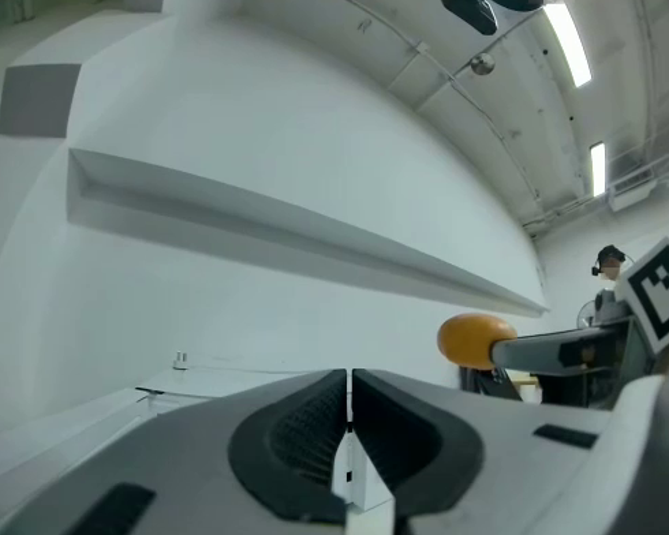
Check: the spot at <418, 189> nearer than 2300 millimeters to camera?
yes
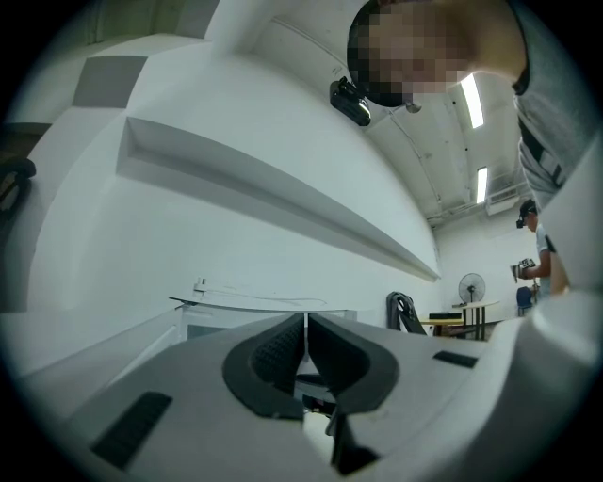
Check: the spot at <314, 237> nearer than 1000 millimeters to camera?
yes
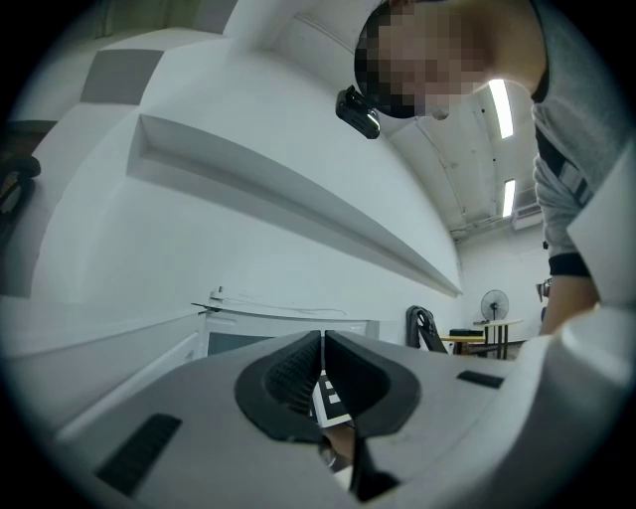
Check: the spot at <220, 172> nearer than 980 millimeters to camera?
yes
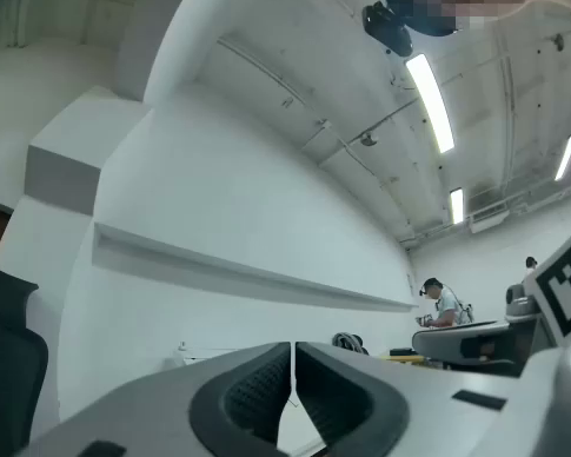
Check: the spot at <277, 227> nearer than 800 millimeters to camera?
no
